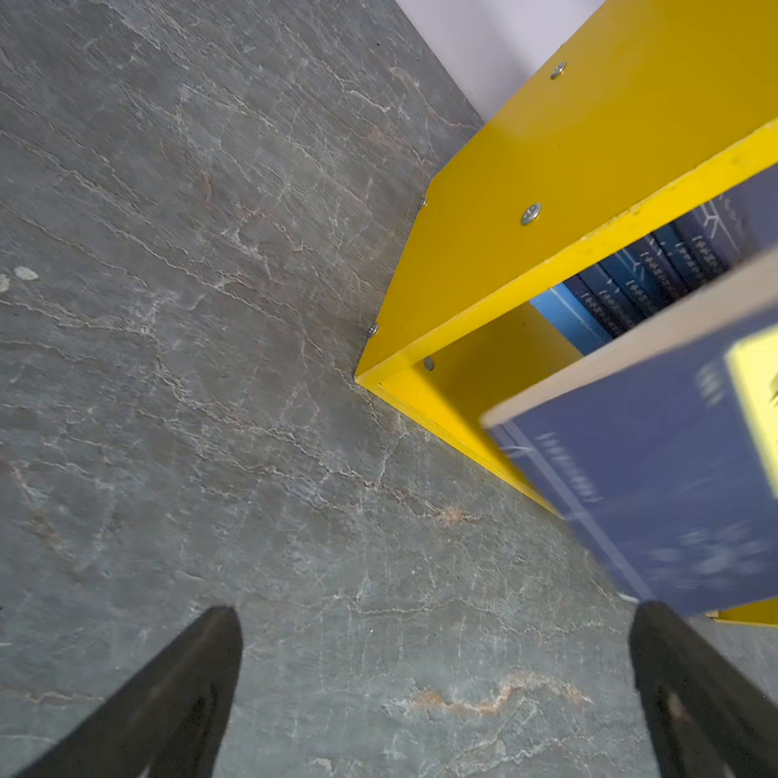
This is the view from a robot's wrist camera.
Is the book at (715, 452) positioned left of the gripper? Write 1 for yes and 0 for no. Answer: 0
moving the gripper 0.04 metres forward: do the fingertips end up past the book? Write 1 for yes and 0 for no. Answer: 0
